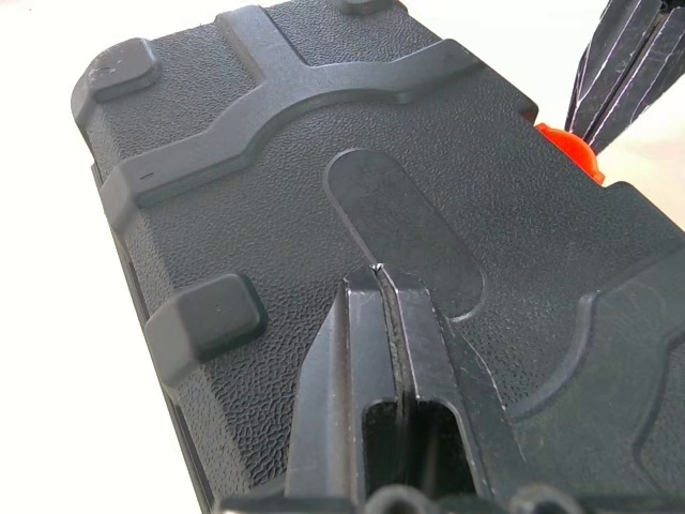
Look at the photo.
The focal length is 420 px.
The camera sees the surface at 103,110 at a depth of 15.7cm.
The camera sees the surface at 623,463 at a depth of 9.7cm.
The camera sees the surface at 610,486 at a depth of 9.4cm.
The camera sees the surface at 211,50 at a depth of 16.4cm.
The camera sees the surface at 143,252 at a depth of 13.0cm.
The camera sees the surface at 542,142 at a depth of 15.0cm.
